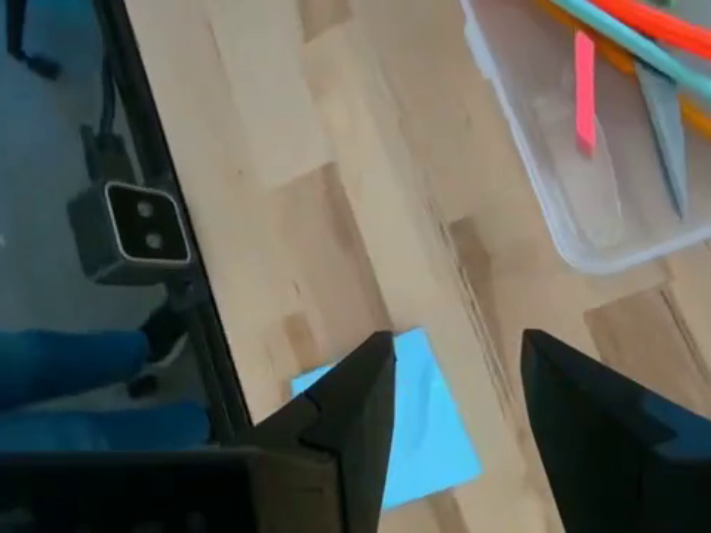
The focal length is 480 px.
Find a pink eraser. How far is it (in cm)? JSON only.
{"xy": [582, 42], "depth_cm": 22.5}
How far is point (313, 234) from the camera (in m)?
0.262
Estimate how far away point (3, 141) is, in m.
1.110
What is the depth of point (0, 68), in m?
1.119
